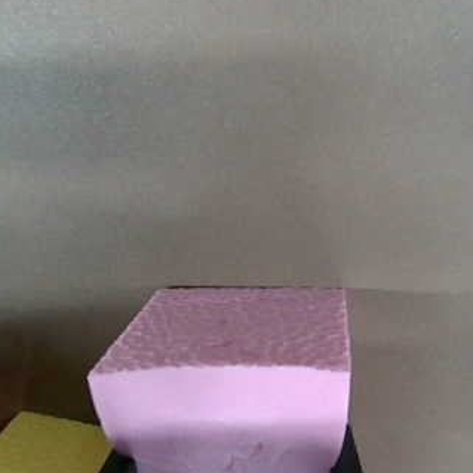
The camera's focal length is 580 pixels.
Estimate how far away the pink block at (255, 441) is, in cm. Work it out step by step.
Physical size ≈ 5.1 cm
Opposite edges: (113, 441), (341, 441)
Apparent size = 341 - 113 = 228 px
Depth = focal length × physical size / apparent size = 580 × 5.1 / 228 = 13.0 cm
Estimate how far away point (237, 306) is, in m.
0.16
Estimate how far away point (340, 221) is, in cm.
17.3
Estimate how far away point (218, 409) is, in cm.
12.4
